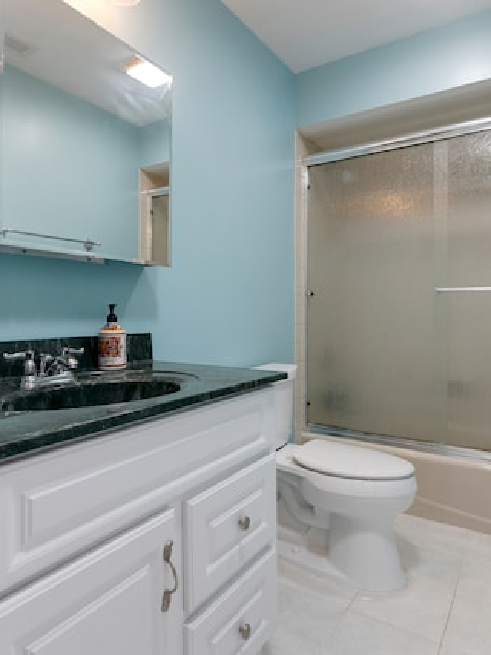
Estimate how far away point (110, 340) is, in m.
1.374
